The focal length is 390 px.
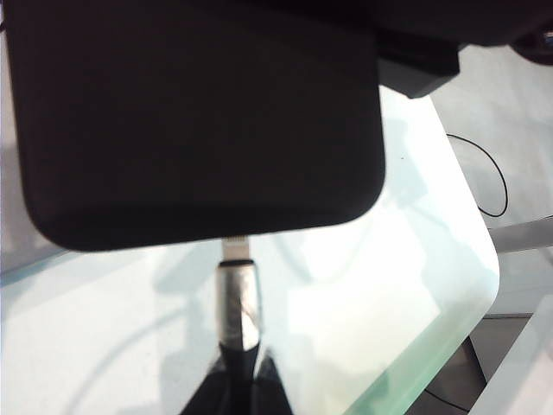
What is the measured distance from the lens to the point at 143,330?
193 millimetres

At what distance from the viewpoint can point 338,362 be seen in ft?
0.86

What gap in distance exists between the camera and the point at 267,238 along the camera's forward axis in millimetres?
248

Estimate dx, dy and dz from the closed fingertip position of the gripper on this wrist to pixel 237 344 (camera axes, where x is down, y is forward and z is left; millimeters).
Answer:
(-8, -8, 1)

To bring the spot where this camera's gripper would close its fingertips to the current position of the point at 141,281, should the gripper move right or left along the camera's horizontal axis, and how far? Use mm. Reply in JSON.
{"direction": "left", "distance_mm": 62}

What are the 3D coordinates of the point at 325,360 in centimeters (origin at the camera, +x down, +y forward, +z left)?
(9.9, 25.6, -2.7)

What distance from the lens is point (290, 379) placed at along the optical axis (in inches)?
9.40

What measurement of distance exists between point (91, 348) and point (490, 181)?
189.6 centimetres

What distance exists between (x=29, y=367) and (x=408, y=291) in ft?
0.84

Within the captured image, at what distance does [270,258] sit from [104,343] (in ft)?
0.34

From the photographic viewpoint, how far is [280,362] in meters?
0.24

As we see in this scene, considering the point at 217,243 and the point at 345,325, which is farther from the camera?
the point at 345,325

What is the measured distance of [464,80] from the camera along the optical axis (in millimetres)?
1852

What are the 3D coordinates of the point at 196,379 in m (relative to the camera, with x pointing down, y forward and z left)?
(0.088, 0.203, 0.045)

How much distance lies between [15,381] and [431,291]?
29.4 centimetres

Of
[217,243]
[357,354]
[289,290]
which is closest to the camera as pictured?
[217,243]

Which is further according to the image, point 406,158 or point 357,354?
point 406,158

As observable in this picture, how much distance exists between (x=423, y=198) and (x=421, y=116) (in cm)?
8.5

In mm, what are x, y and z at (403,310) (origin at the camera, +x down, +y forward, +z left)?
(81, 310, -94)

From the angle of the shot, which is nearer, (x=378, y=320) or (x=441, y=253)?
(x=378, y=320)

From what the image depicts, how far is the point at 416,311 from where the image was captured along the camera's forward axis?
319 mm

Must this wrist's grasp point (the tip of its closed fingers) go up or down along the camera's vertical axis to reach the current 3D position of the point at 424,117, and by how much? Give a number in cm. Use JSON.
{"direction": "up", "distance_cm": 12.7}

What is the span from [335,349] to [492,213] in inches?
66.73

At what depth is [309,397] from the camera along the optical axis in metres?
0.24

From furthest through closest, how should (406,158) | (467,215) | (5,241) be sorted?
(467,215) → (406,158) → (5,241)

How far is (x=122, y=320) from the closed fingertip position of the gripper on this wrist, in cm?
11.7

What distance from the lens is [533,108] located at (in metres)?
2.27
